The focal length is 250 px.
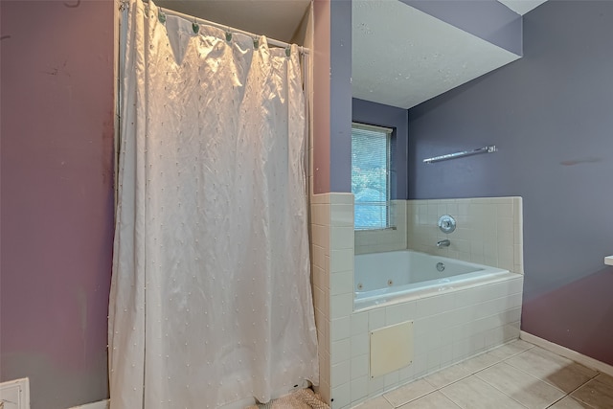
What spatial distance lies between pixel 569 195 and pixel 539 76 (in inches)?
33.7

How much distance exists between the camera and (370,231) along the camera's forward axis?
260cm

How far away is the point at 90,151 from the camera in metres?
1.01

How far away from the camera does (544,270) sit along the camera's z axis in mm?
1691

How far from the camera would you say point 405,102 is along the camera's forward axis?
263 cm

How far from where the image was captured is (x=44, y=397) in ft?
3.18

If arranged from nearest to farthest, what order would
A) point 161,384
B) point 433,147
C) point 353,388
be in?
point 161,384 < point 353,388 < point 433,147

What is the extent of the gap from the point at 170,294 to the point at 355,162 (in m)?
2.06

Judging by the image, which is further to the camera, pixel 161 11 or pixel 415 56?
pixel 415 56

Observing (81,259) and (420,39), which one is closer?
(81,259)

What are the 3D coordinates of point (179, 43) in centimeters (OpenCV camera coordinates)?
(-57, -72, 110)

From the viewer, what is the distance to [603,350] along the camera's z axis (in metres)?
1.43

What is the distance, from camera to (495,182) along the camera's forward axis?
1975 mm

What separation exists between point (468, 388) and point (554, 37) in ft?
7.43

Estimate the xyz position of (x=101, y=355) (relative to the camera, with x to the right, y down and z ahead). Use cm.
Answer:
(-87, 64, 103)

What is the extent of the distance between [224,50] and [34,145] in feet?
2.82

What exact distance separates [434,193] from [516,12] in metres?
1.49

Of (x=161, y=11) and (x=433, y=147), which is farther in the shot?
(x=433, y=147)

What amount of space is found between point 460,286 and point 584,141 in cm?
117

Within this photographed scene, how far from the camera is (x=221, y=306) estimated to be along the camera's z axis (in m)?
1.15

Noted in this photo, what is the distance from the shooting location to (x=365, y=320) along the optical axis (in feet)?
4.02

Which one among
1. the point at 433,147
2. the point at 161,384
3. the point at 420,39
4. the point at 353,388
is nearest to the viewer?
the point at 161,384

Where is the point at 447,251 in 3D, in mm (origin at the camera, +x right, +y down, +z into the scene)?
(1355, 450, 2352)
